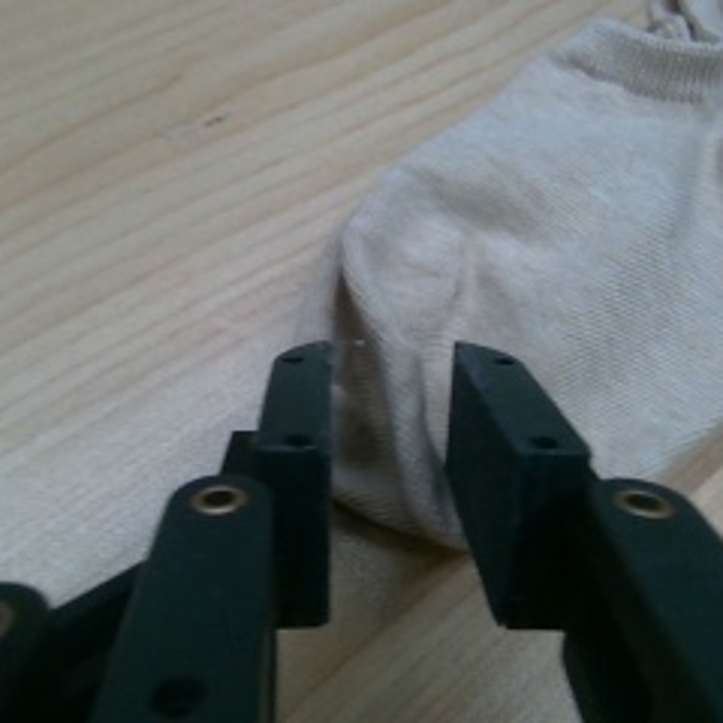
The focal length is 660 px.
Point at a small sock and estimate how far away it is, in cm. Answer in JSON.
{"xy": [655, 218], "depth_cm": 12.4}
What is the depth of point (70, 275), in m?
0.140
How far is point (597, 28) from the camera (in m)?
0.156
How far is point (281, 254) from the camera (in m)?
0.145
